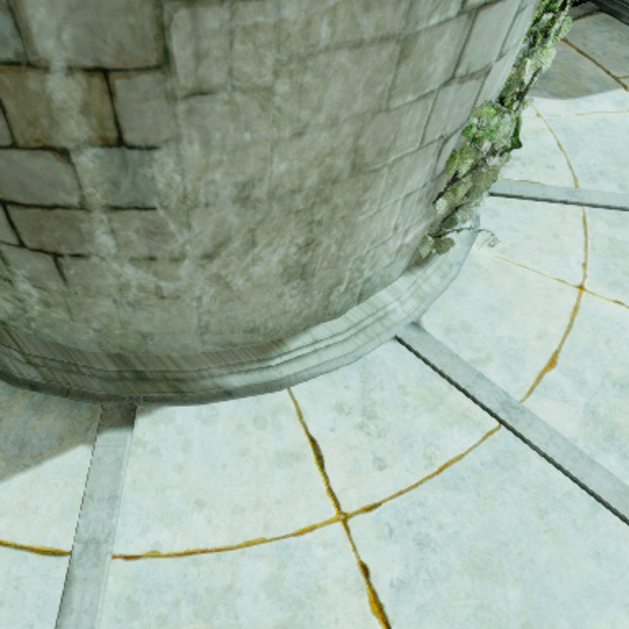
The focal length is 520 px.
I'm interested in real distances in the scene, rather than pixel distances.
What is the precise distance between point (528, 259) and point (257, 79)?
12.0ft

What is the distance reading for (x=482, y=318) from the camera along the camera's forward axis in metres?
4.59

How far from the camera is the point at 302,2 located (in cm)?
196

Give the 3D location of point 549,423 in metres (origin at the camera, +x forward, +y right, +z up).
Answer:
(4.10, 1.69, -0.78)

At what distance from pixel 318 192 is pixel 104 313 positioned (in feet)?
5.32

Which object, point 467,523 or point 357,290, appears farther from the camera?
point 357,290

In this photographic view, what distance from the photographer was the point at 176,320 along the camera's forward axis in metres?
3.43

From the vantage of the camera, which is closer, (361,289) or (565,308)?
(361,289)

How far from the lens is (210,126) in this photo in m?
2.29

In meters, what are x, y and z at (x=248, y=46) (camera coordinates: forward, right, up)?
(2.03, -0.27, 1.08)

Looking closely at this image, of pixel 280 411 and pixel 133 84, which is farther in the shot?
pixel 280 411

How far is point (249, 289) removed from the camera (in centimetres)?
336

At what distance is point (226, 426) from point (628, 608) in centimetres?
268

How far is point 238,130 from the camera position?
234 cm

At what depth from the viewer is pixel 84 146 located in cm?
226

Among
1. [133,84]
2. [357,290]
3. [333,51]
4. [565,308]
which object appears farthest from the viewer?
[565,308]

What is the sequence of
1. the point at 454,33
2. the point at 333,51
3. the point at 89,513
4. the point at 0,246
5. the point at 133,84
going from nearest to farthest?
1. the point at 133,84
2. the point at 333,51
3. the point at 454,33
4. the point at 0,246
5. the point at 89,513

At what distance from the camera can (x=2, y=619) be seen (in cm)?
292

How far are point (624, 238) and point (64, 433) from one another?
5.28 meters

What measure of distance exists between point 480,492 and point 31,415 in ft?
10.4

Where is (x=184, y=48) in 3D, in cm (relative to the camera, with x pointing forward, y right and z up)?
(196, -52, 105)

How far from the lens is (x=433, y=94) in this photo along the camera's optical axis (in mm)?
2805

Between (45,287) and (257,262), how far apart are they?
4.44 ft
